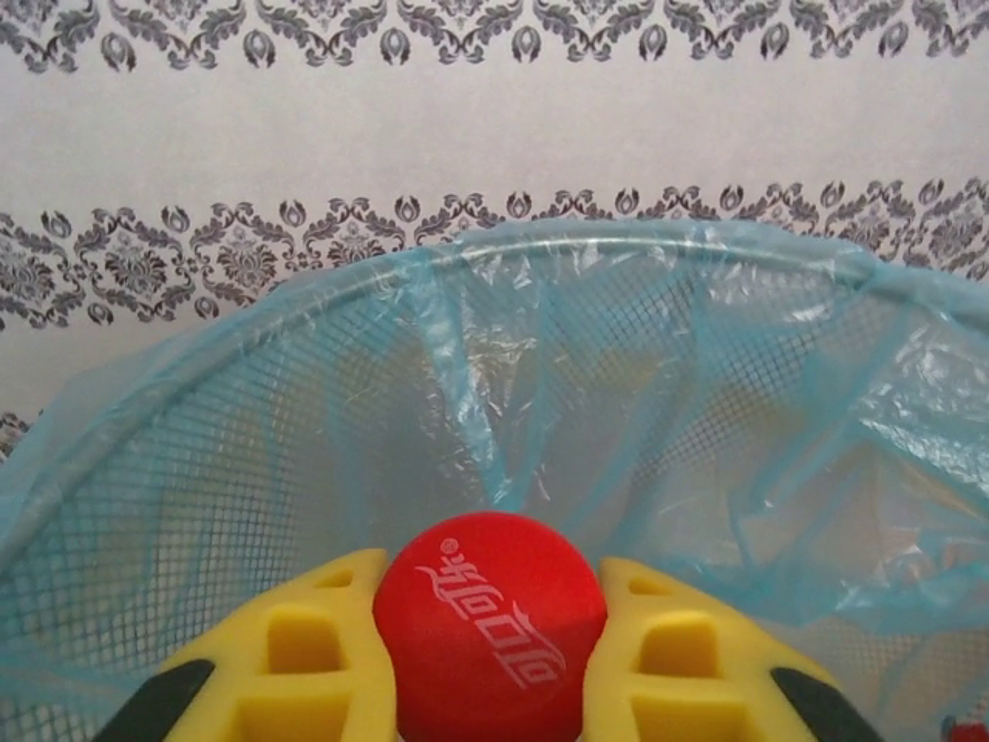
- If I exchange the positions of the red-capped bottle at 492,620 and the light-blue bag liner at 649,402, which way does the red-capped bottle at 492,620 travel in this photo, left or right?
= right
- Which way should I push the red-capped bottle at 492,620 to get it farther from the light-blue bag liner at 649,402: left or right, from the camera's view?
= left
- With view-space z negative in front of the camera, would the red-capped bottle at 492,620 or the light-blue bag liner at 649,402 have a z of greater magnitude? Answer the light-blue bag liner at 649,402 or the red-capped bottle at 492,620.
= the light-blue bag liner
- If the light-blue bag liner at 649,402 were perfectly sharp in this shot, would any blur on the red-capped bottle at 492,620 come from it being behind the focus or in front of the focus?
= in front of the focus
